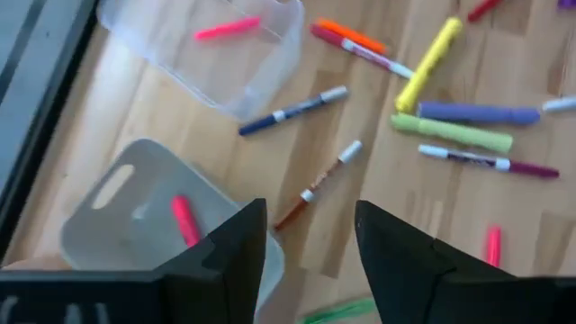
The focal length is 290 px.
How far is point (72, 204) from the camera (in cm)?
36.7
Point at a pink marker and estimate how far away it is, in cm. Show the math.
Position in the image: (237, 27)
Edges: (196, 38), (259, 21)
Size in the image = √((259 - 196)² + (38 - 21)²) = 65 px
Actual size ≈ 8.5 cm
Depth = focal length × actual size / size in the image = 290 × 8.5 / 65 = 37.9 cm
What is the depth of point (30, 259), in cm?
35.4
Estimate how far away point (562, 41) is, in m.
0.323
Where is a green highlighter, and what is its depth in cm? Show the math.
Position in the image: (495, 140)
Edges: (390, 117), (511, 144)
Size in the image = √((511 - 390)² + (144 - 117)²) = 124 px
Actual size ≈ 12.4 cm
Depth = focal length × actual size / size in the image = 290 × 12.4 / 124 = 29.0 cm
